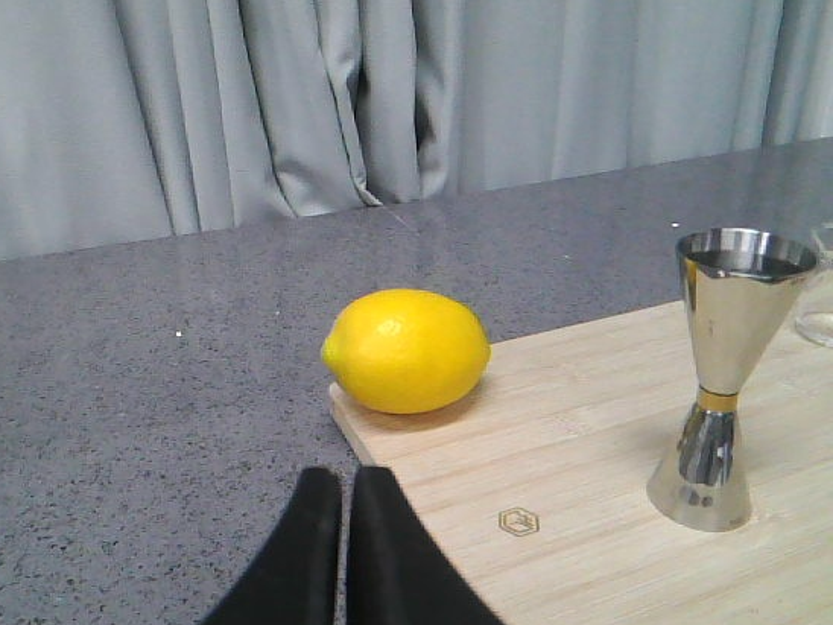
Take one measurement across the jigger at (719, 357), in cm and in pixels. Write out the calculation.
Actual size ≈ 12.3 cm
Endpoints: (676, 520), (753, 229)
Apparent size = √((753 − 676)² + (520 − 229)²) = 301 px
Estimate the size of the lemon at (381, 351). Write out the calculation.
Actual size ≈ 8.5 cm
Endpoints: (323, 351), (490, 351)
Apparent size = 490 − 323 = 167 px
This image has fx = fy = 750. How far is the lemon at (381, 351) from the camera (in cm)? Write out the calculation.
Depth = focal length × actual size / apparent size = 750 × 8.5 / 167 = 38.2 cm
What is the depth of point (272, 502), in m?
0.36
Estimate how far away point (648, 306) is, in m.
0.53
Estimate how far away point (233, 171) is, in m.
0.69
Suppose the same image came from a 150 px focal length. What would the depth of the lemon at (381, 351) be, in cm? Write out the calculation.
Depth = focal length × actual size / apparent size = 150 × 8.5 / 167 = 7.6 cm
